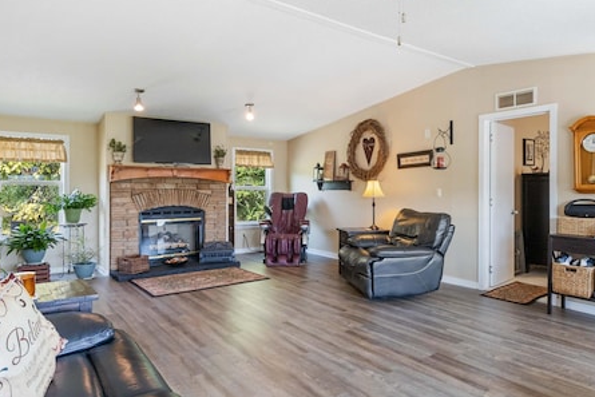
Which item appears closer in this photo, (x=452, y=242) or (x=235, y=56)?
(x=235, y=56)

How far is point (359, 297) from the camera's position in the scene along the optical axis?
4.50 m

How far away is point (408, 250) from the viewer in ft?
14.5

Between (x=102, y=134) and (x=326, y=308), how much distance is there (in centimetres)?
425

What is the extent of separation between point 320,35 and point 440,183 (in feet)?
8.47

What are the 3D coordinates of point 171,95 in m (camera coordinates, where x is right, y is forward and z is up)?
(-1.65, 5.41, 1.35)

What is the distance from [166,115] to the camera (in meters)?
6.24

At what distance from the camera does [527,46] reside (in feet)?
13.0

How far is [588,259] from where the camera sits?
12.5ft

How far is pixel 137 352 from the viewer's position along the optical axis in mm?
1873

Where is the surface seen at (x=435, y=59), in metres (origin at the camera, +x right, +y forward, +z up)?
(1.61, 4.71, 1.62)

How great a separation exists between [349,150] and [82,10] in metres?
4.42

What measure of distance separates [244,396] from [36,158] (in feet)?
17.1

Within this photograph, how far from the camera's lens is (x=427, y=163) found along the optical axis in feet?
18.0

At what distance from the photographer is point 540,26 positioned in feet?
11.3

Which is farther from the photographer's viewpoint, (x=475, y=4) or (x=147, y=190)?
(x=147, y=190)

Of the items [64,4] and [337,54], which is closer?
[64,4]

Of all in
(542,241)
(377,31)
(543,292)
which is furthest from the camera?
(542,241)

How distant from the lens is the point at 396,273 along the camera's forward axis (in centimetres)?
437

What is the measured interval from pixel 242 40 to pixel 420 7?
170cm

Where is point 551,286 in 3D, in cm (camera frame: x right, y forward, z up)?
(254, 393, -88)

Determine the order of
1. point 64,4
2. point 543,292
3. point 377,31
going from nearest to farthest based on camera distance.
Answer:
1. point 64,4
2. point 377,31
3. point 543,292

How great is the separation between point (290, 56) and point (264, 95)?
4.22 ft
